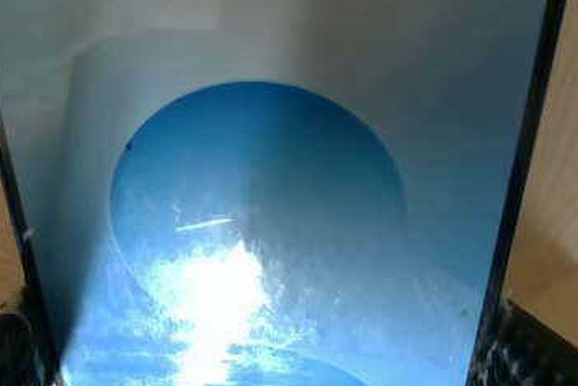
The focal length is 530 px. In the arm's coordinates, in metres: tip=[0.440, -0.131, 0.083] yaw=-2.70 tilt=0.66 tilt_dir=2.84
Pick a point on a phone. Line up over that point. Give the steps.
Phone: pixel (262, 17)
Where the gripper would land: (263, 329)
Offset right in the picture ≈ 0.010 m
Offset up in the picture ≈ 0.053 m
Picture right, in the arm's axes = (cos(yaw), sin(yaw)) = (cos(-2.70), sin(-2.70)) = (-0.904, -0.427)
Picture up, in the arm's axes = (-sin(yaw), cos(yaw)) = (0.427, -0.904)
Move = offset right · picture right + offset up · picture up = 0.010 · (-0.904, -0.427) + 0.053 · (0.427, -0.904) = (0.014, -0.052) m
Target = tip + move = (0.440, -0.131) + (0.014, -0.052) = (0.454, -0.183) m
Distance to move = √(0.014² + (-0.052)²) = 0.054 m
Lined up before the move (within 0.02 m)? 0.054 ≥ 0.02, so no
